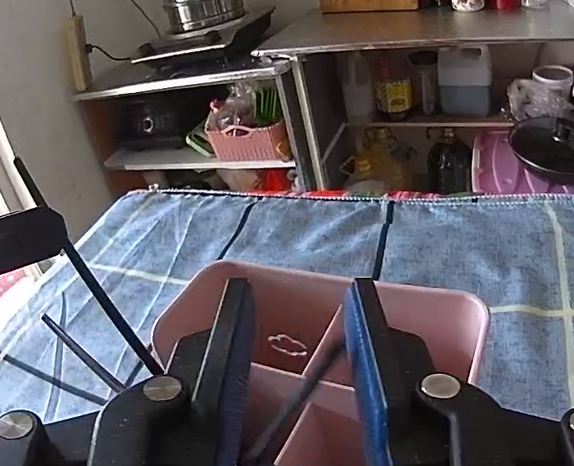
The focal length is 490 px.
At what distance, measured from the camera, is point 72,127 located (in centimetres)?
142.2

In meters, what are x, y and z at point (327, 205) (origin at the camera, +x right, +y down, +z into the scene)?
(0.045, -0.031, 0.544)

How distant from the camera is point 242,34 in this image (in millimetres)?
1248

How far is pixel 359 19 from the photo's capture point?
4.201ft

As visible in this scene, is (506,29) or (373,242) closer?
(373,242)

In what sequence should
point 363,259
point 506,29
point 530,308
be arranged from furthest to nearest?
point 506,29 > point 363,259 > point 530,308

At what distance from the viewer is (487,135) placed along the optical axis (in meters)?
1.363

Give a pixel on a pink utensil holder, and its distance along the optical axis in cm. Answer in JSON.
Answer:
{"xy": [451, 315], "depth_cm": 21.1}

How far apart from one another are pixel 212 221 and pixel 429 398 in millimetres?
500

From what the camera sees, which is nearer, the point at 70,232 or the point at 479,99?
the point at 479,99

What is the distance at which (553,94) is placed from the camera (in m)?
1.207

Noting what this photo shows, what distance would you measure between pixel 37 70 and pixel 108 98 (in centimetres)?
24.2

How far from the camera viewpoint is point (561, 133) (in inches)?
43.15

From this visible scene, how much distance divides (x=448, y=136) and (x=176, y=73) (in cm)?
86.1

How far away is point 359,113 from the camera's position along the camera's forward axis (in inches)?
58.14

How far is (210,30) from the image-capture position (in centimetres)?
123.4

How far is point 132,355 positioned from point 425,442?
1.237 ft

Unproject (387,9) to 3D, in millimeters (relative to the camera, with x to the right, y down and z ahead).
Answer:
(297, -657, 1317)
